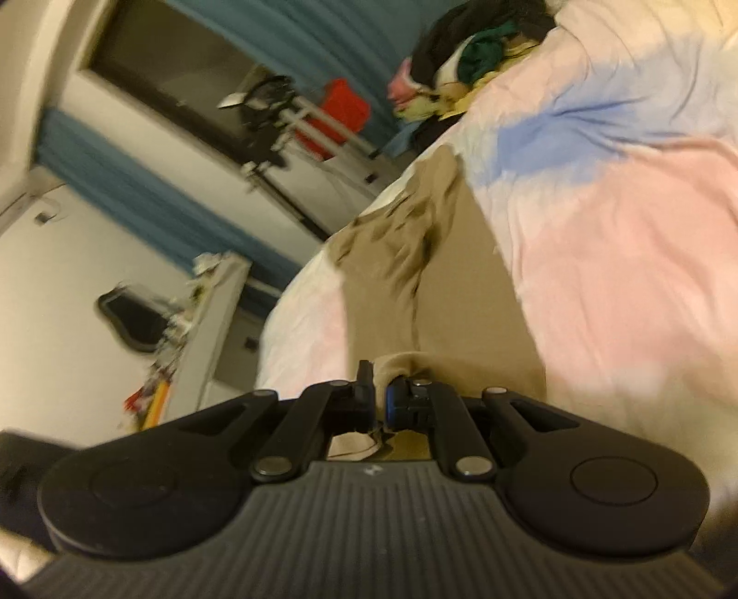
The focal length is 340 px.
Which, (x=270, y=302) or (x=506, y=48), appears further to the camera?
(x=270, y=302)

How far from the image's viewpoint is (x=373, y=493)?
0.052m

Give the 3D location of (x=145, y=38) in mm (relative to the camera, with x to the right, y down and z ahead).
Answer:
(-1310, -1421, 1219)

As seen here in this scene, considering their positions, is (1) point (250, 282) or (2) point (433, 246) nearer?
(2) point (433, 246)

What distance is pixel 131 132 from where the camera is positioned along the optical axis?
1.482 metres

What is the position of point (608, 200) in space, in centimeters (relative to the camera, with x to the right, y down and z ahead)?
(23.4, -8.7, 27.8)

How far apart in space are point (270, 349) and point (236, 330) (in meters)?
1.456

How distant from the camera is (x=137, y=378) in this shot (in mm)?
1394

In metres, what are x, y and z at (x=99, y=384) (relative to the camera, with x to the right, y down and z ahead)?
(-1.352, 0.481, 1.225)

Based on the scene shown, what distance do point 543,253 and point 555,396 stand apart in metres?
0.152

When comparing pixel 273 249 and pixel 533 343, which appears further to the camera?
pixel 273 249

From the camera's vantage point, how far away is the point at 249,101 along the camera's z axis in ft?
3.248

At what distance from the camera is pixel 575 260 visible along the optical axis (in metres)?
0.288

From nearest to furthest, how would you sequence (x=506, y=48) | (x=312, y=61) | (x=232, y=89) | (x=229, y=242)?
(x=506, y=48) < (x=312, y=61) < (x=232, y=89) < (x=229, y=242)

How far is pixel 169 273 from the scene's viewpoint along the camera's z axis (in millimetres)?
1906

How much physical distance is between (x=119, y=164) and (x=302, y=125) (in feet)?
4.522

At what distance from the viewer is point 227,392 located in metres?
1.319

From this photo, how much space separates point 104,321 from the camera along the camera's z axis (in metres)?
1.416

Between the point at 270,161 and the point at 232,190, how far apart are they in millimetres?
324

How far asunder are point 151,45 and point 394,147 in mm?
1573

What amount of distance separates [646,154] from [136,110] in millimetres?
2196

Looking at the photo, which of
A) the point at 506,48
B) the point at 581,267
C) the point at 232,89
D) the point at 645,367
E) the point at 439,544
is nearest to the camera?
the point at 439,544

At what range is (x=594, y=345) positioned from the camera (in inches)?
9.36
